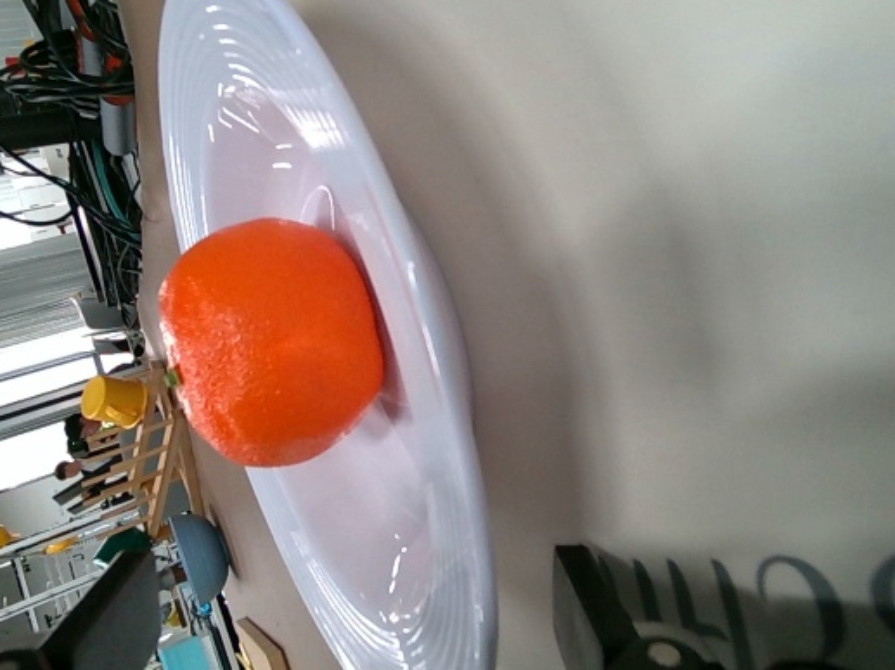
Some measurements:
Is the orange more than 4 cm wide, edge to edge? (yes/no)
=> yes
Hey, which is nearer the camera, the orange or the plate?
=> orange
